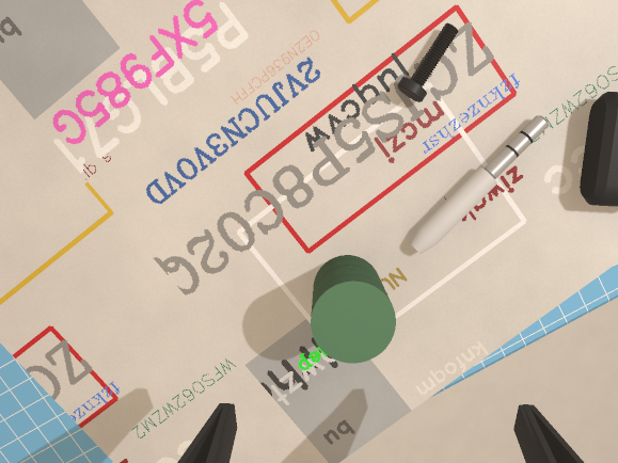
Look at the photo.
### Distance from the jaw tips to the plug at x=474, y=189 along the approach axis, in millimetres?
81 mm.

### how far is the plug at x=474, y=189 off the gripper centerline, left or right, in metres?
0.04 m right.

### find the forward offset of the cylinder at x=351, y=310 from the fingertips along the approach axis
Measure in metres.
0.03 m.

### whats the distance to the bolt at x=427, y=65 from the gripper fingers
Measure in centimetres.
13 cm.

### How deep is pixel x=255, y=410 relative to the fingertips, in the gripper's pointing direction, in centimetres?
6 cm.

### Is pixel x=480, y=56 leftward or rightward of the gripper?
Right.

